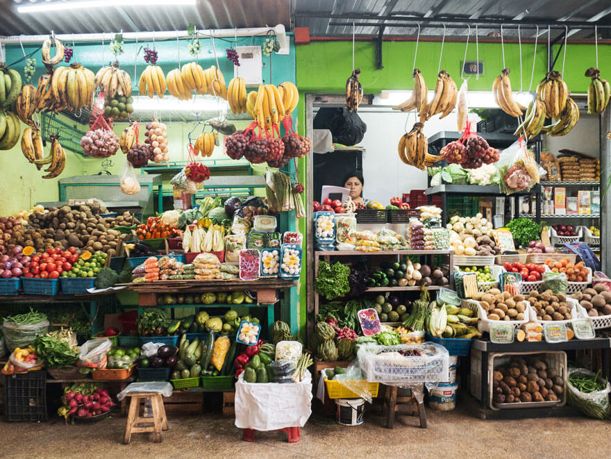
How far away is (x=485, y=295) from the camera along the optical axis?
4169 mm

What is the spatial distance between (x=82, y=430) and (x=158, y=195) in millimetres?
4503

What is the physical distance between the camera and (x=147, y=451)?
3277mm

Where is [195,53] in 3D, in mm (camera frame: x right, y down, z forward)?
(-940, -1500, 3598)

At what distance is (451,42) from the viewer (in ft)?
14.7

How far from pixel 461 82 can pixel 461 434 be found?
350 centimetres

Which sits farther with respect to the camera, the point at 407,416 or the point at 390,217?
the point at 390,217

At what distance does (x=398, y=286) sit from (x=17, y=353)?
3.67m

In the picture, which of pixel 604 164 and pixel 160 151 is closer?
pixel 160 151

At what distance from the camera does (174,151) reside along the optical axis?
8362 millimetres

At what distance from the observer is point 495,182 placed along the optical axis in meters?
5.70

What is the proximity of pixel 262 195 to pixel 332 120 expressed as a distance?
2311 millimetres

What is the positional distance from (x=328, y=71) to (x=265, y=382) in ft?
10.2

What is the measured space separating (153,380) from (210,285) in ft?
3.22

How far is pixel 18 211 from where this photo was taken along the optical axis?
613cm

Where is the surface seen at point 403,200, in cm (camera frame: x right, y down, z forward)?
(163, -48, 698)

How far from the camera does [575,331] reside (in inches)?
153

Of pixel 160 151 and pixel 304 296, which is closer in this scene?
pixel 160 151

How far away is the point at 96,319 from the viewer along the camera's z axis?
4.37 meters

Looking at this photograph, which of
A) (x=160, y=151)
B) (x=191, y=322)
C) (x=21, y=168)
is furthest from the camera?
(x=21, y=168)

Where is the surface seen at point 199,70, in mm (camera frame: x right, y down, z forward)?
(-885, -1330, 3525)

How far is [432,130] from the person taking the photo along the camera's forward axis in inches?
302

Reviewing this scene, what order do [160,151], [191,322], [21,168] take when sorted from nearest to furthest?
[160,151] → [191,322] → [21,168]
